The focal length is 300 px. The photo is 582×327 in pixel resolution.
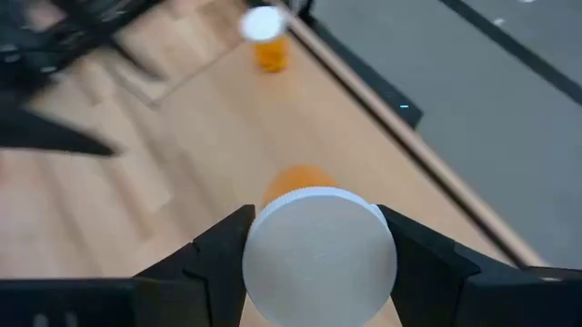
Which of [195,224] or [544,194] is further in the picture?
[544,194]

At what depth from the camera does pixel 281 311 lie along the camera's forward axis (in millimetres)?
86

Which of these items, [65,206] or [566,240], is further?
[566,240]

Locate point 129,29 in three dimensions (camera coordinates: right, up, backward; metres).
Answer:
(-0.264, 0.227, -0.488)

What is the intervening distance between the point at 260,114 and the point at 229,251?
0.297 m

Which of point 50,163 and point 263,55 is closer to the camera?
point 263,55

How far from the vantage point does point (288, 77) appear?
0.368 meters

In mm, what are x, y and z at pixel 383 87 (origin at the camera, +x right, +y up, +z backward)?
(251, 205, -774)

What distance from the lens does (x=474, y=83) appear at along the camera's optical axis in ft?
4.190

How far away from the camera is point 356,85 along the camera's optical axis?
0.381m

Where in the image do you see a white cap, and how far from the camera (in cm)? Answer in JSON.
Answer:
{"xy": [318, 259], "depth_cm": 8.3}

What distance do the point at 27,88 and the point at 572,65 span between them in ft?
6.000

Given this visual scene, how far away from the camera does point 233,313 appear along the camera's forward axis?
3.06 inches

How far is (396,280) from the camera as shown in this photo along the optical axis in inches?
3.39

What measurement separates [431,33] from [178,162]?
1408 millimetres

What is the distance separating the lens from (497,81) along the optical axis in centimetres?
126.6

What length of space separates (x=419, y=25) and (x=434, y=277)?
1.601 m

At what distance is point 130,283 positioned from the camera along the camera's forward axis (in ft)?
0.117
